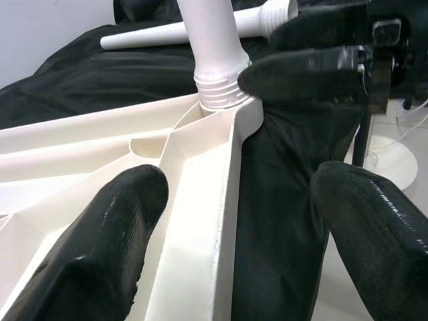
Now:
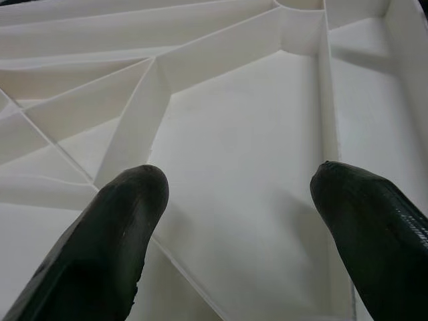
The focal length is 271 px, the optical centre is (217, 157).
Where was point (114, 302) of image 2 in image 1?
on the gripper
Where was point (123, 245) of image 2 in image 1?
on the gripper
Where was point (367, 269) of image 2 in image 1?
on the gripper
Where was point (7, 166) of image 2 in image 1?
out of view
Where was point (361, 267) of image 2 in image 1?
on the gripper
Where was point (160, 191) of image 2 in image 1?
on the gripper
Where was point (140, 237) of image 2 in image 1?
on the gripper
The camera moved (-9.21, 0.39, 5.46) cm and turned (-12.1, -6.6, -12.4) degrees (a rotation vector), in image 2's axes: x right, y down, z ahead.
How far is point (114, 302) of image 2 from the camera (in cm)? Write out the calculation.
Match in image 1: it moves with the camera, so can't triangulate
Estimated depth ≈ 6.2 cm
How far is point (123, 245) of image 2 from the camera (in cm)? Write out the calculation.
Match in image 1: it moves with the camera, so can't triangulate
Estimated depth ≈ 6.4 cm
